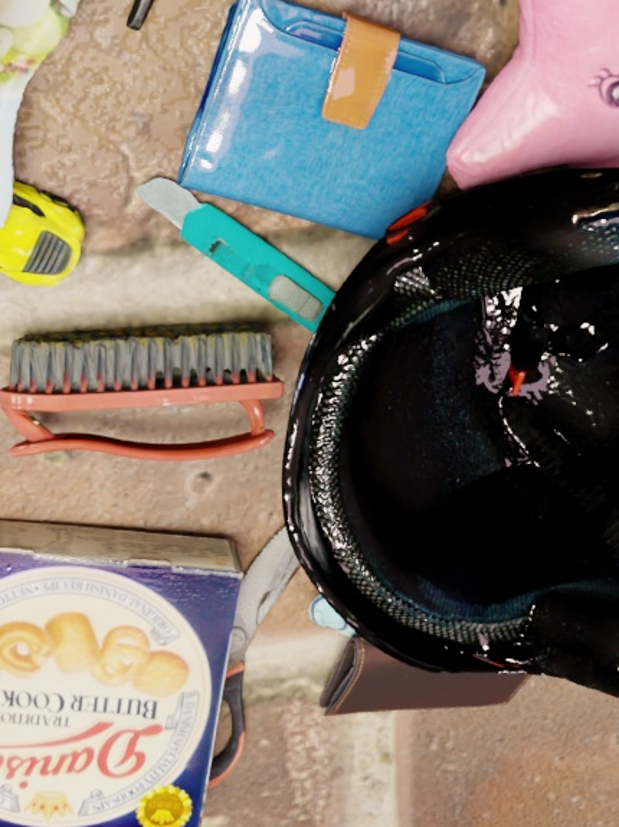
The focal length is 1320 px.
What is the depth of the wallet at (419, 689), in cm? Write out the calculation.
Endpoints: (324, 689), (528, 677)
Actual size ≈ 12.2 cm
Apparent size = √((528 − 324)² + (689 − 677)²) = 204 px
Depth = focal length × actual size ÷ apparent size = 1320 × 12.2 ÷ 204 = 78.9 cm
